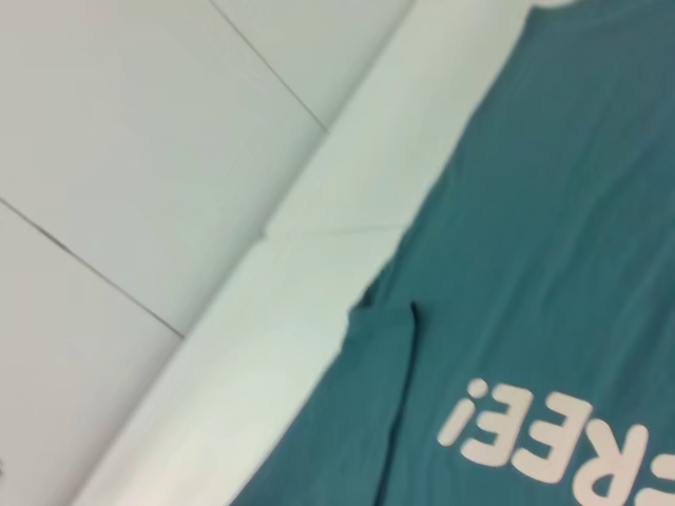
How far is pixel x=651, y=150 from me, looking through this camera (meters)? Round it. About 0.47 m
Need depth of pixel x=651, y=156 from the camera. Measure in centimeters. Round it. About 47 cm
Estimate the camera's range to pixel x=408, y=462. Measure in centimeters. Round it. About 44 cm
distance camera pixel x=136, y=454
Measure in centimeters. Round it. About 73 cm
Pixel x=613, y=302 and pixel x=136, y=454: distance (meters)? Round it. About 0.55 m
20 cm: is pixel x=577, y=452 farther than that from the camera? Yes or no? Yes
